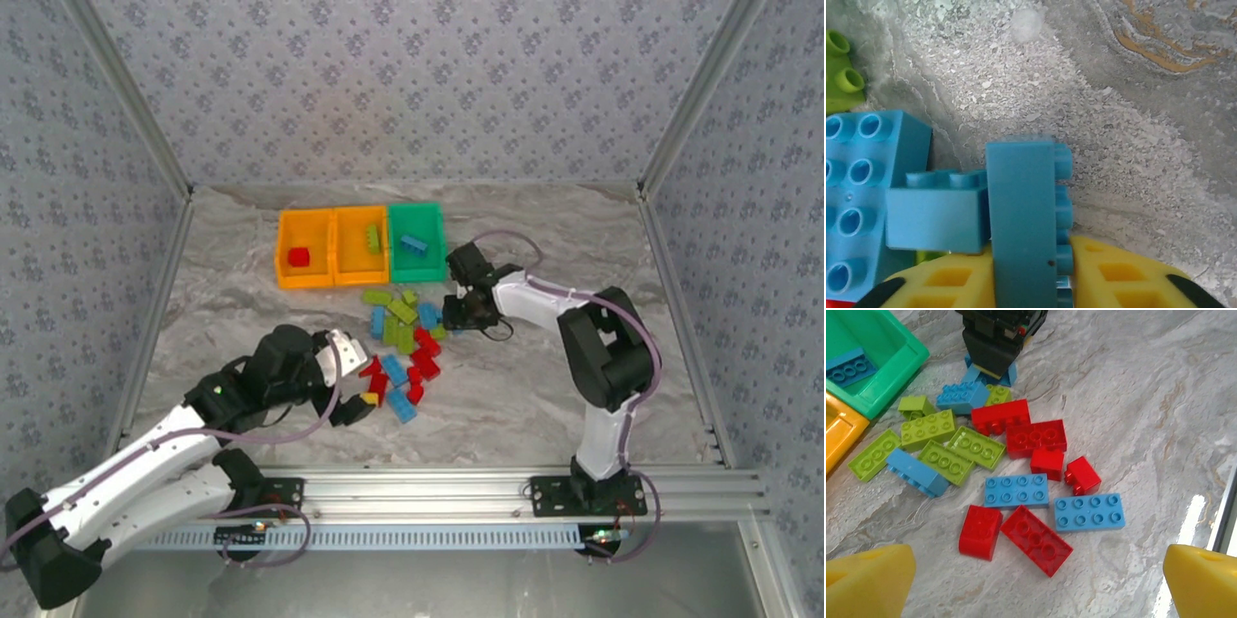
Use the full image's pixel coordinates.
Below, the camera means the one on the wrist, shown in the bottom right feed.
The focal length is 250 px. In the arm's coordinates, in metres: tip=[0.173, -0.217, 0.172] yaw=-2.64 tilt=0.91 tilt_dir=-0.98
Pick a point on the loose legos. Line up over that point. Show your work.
Loose legos: at (1049, 463)
Where the gripper would land: (1057, 577)
Offset right in the image ~ -0.002 m
Offset up in the image ~ 0.101 m
Image right, in the arm's axes = (cos(yaw), sin(yaw)) = (cos(-2.64), sin(-2.64)) = (-0.877, -0.481)
Image up, in the arm's axes = (-sin(yaw), cos(yaw)) = (0.481, -0.877)
Move = offset right * image right + offset up * image up = -0.002 * (-0.877, -0.481) + 0.101 * (0.481, -0.877) = (0.050, -0.088) m
Target = tip + move = (0.173, -0.217) + (0.050, -0.088) = (0.223, -0.305) m
Length of the move = sqrt(0.050**2 + (-0.088)**2) = 0.101 m
Already lined up (within 0.02 m)? 0.101 >= 0.02, so no
